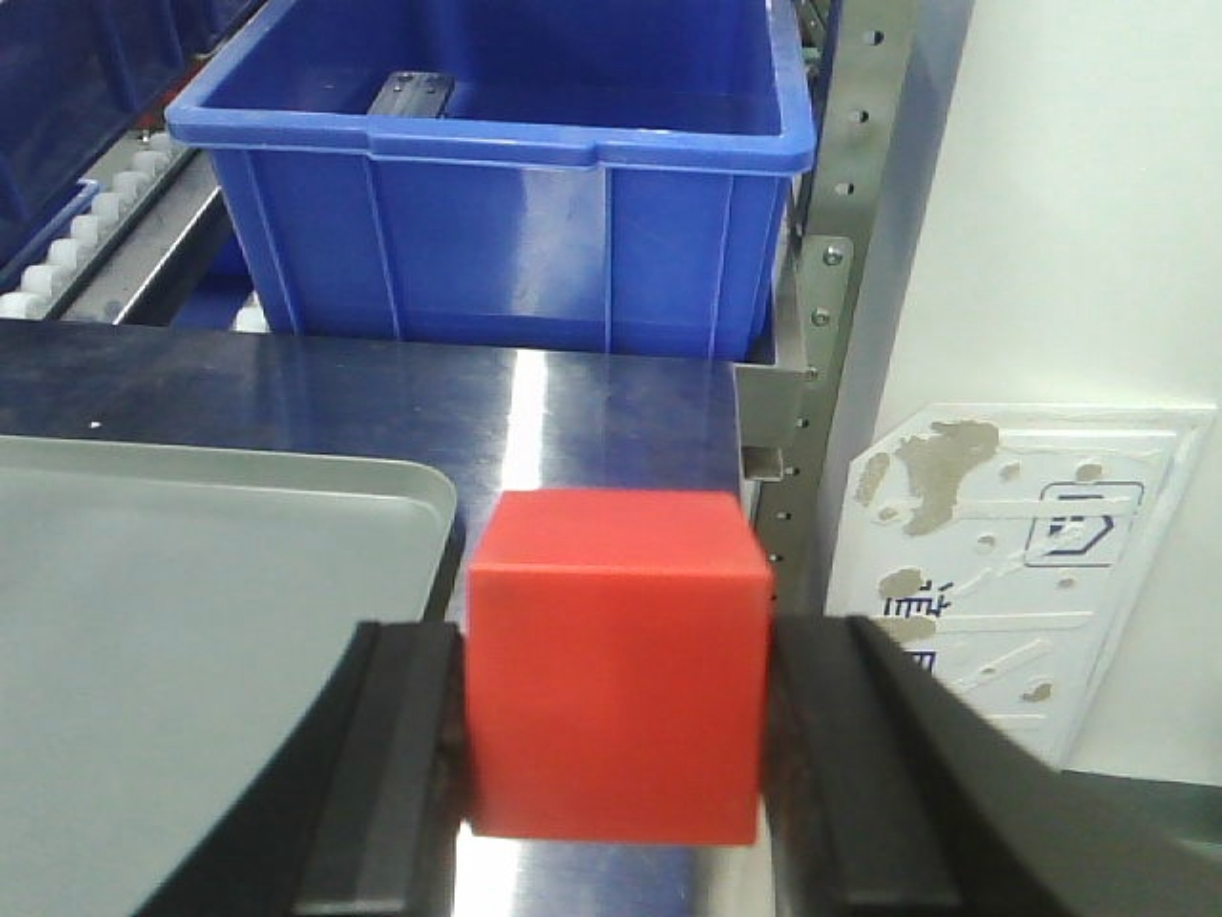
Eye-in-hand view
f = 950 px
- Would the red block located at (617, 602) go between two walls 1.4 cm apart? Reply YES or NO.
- NO
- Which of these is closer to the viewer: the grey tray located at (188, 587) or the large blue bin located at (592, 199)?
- the grey tray
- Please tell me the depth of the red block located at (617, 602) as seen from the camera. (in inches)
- 4 in
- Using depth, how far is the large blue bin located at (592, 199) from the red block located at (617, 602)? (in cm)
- 44 cm
